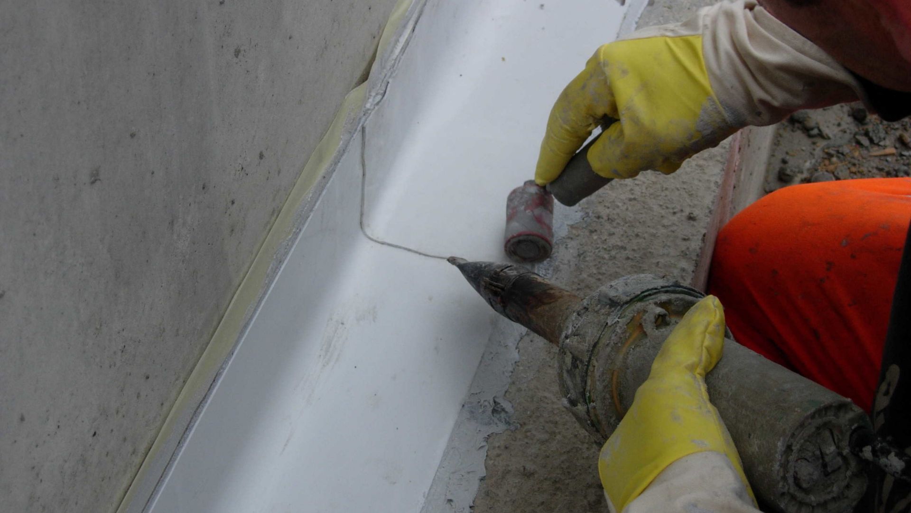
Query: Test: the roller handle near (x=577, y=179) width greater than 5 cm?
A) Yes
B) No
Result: B)
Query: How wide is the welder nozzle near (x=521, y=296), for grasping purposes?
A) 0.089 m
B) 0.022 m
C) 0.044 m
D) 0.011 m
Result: C)
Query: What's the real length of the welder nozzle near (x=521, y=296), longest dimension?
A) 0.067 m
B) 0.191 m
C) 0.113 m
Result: C)
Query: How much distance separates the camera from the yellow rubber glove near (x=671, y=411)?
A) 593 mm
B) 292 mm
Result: A)
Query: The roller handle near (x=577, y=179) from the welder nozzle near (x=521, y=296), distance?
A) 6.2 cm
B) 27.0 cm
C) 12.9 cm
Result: C)
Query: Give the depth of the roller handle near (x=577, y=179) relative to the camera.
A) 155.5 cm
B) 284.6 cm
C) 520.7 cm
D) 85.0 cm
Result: D)
